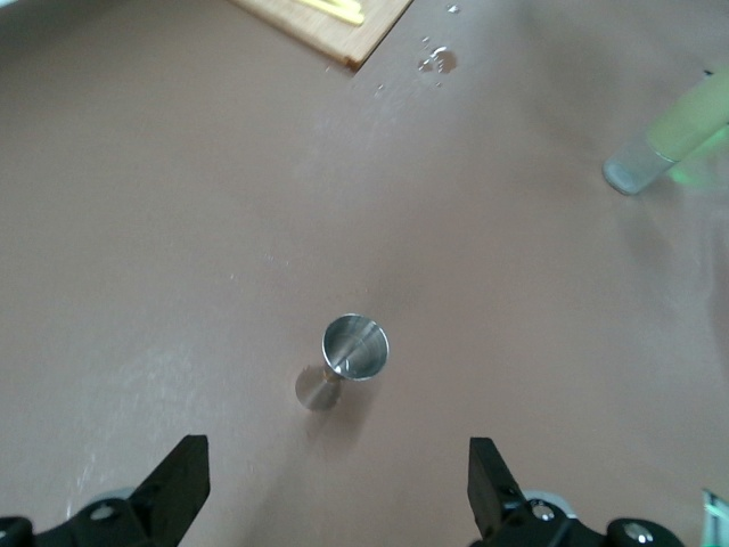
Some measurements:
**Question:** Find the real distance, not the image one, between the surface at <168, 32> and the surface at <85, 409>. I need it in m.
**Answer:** 0.451

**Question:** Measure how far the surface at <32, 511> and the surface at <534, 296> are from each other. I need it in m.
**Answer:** 0.508

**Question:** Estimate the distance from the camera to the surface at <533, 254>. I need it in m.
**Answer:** 0.567

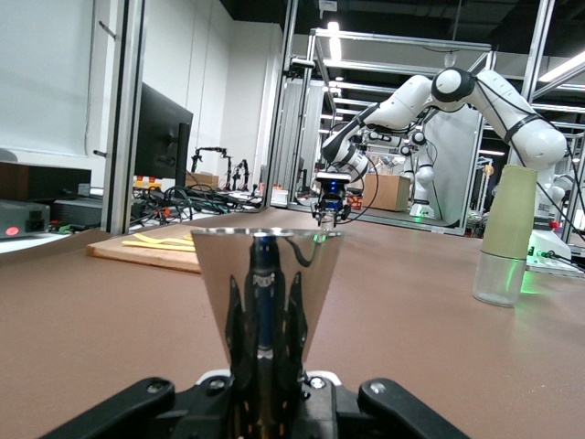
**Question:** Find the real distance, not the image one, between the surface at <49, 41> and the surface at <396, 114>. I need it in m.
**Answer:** 2.797

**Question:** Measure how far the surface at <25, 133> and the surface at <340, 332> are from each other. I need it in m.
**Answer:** 2.982

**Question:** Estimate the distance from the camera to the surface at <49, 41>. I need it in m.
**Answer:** 2.610

